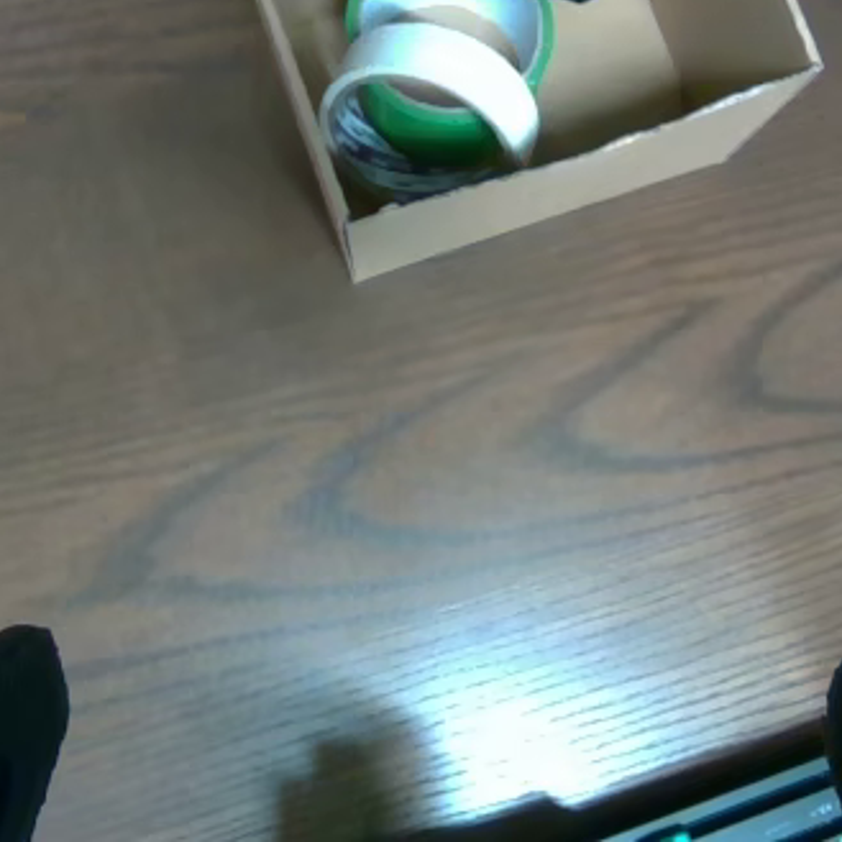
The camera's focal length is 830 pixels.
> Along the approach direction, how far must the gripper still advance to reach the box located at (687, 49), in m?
That'd be 0.356 meters.
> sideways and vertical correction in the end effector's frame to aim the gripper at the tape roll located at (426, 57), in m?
The in-plane displacement from the gripper axis to the tape roll located at (426, 57) amounts to 0.005 meters left and 0.046 meters up.
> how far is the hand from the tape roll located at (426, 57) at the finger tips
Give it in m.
The fingertips are 0.258 meters from the tape roll located at (426, 57).
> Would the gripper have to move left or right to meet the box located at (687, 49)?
Pretty sure it's right.
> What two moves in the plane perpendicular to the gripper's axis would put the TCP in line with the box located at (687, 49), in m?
In gripper coordinates, pointing the fingers straight at the box located at (687, 49) calls for a shift of 0.118 meters right and 0.041 meters up.
